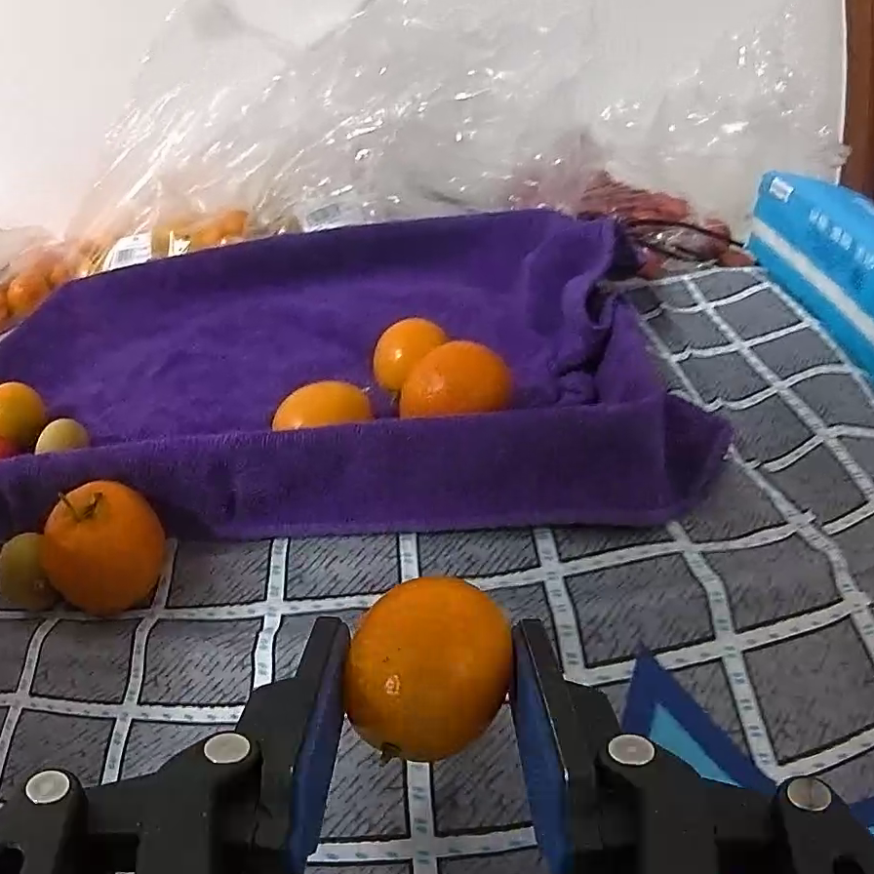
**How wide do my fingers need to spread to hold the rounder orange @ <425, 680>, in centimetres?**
Approximately 2.9 cm.

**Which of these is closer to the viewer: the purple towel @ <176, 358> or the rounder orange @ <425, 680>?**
Closer: the rounder orange

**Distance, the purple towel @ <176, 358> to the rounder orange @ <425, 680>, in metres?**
The distance is about 0.261 m.

